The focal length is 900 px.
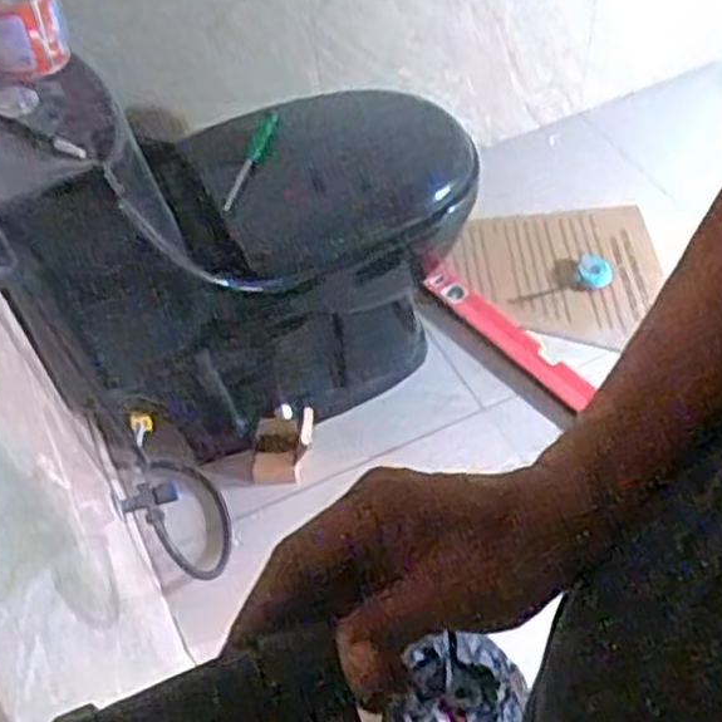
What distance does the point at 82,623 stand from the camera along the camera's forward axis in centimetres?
120.9

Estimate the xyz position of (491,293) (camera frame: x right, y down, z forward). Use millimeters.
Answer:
(238, -123, 1637)

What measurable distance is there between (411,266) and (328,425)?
319mm

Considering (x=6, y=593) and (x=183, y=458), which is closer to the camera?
(x=6, y=593)

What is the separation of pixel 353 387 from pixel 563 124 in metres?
0.85

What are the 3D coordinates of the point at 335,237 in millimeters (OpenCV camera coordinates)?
(-34, -168, 1240)

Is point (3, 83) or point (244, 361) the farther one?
point (244, 361)

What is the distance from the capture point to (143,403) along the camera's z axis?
1284 millimetres

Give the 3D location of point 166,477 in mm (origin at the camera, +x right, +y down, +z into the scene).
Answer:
(-296, 178, 1362)

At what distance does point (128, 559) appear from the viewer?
1.24 m

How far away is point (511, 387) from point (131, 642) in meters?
0.73

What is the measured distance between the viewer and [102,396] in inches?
48.11

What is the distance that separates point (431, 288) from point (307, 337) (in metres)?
0.34

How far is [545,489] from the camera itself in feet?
1.26

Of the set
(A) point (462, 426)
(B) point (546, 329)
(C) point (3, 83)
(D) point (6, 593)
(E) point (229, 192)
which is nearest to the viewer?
(D) point (6, 593)

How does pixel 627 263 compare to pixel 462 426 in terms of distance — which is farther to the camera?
pixel 627 263

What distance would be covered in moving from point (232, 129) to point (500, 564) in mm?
1008

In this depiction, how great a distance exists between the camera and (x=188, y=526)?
1.38 m

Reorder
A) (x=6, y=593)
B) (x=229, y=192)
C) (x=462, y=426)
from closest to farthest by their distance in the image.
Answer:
(x=6, y=593) → (x=229, y=192) → (x=462, y=426)

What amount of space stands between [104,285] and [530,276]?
0.83 metres

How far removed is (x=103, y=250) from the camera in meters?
1.06

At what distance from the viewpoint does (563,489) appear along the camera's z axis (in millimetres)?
384

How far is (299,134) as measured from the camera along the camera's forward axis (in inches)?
50.06
